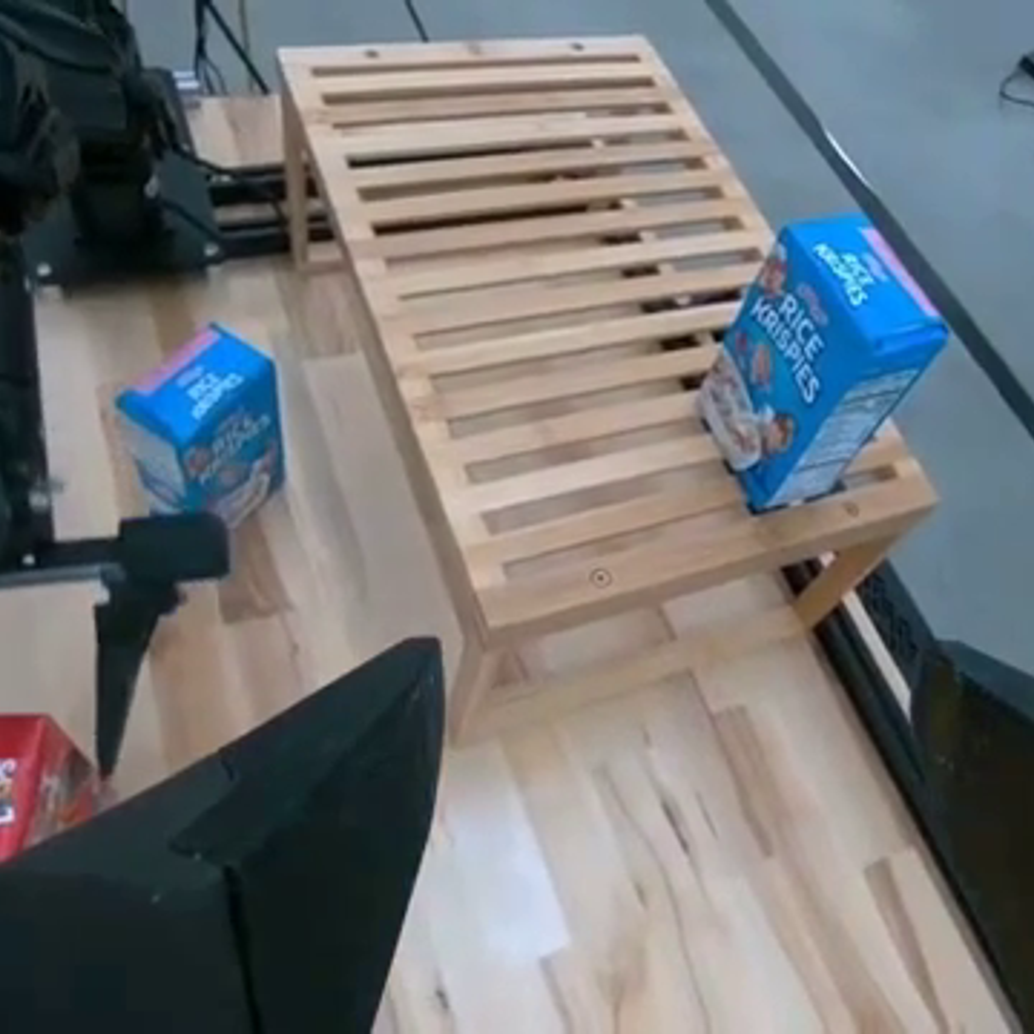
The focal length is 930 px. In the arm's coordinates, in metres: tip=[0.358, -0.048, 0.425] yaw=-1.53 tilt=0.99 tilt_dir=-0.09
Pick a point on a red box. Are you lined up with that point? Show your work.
Red box: at (7, 788)
Where the gripper would land if lowered vertically: below the image
Error right in the image ≈ -0.191 m
Error up in the image ≈ 0.076 m
Image right, in the arm's axes = (cos(yaw), sin(yaw)) = (cos(-1.53), sin(-1.53)) = (0.041, -0.999)
Image up, in the arm's axes = (-sin(yaw), cos(yaw)) = (0.999, 0.041)
Move = error right × image right + error up × image up = -0.191 × (0.041, -0.999) + 0.076 × (0.999, 0.041) = (0.068, 0.194) m
Goal = tip + move = (0.358, -0.048) + (0.068, 0.194) = (0.426, 0.146) m
Distance to move = √(0.068² + 0.194²) = 0.206 m
Lined up (within 0.02 m)? 0.206 ≥ 0.02, so no
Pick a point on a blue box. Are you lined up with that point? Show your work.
Blue box: at (837, 334)
Where the gripper would land if lowered vertically: below the image
Error right in the image ≈ 0.119 m
Error up in the image ≈ 0.234 m
Image right, in the arm's axes = (cos(yaw), sin(yaw)) = (cos(-1.53), sin(-1.53)) = (0.041, -0.999)
Image up, in the arm's axes = (-sin(yaw), cos(yaw)) = (0.999, 0.041)
Move = error right × image right + error up × image up = 0.119 × (0.041, -0.999) + 0.234 × (0.999, 0.041) = (0.239, -0.109) m
Goal = tip + move = (0.358, -0.048) + (0.239, -0.109) = (0.597, -0.157) m
Distance to move = √(0.239² + (-0.109)²) = 0.263 m
Lined up (within 0.02 m)? 0.263 ≥ 0.02, so no
